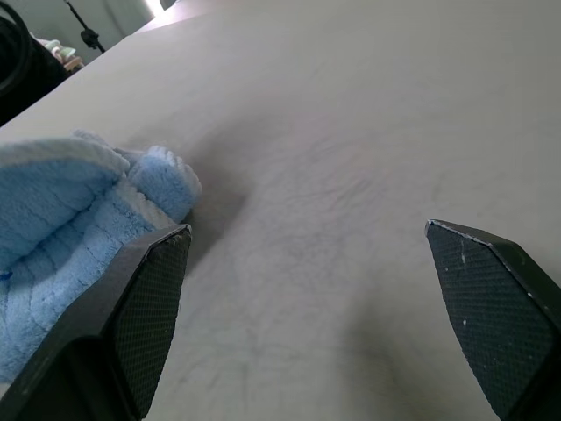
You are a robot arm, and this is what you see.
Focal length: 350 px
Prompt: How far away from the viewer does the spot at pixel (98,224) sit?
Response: 16.4 centimetres

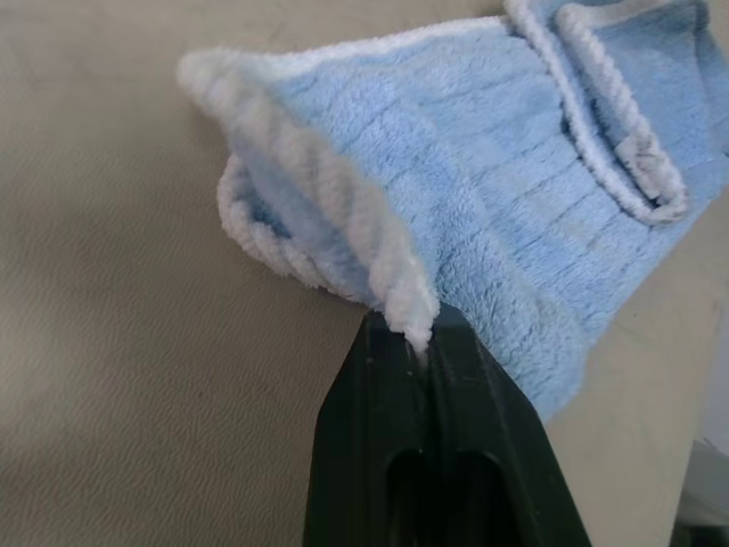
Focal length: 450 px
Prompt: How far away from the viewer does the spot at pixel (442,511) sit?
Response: 6.0 centimetres

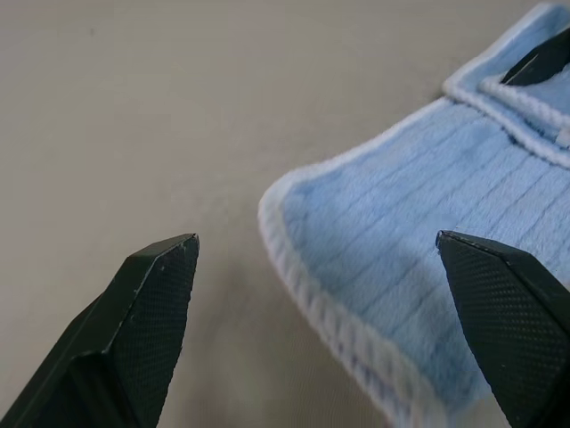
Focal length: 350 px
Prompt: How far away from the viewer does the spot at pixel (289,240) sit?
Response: 13.4 centimetres

